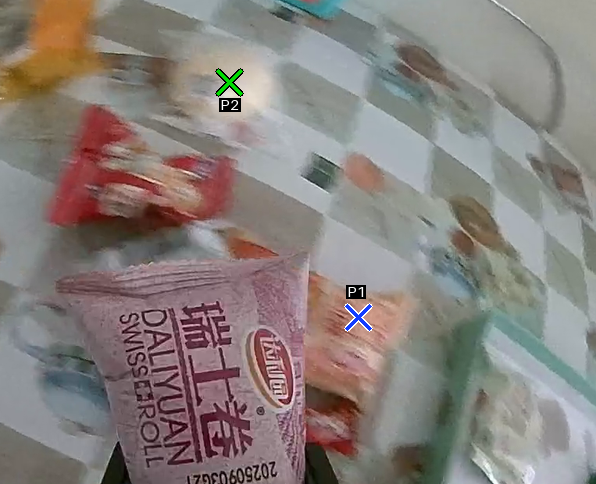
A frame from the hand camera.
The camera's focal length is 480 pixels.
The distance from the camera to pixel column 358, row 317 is 0.23 m.
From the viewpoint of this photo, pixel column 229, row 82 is 0.26 m away.
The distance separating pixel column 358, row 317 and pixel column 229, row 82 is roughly 0.14 m.
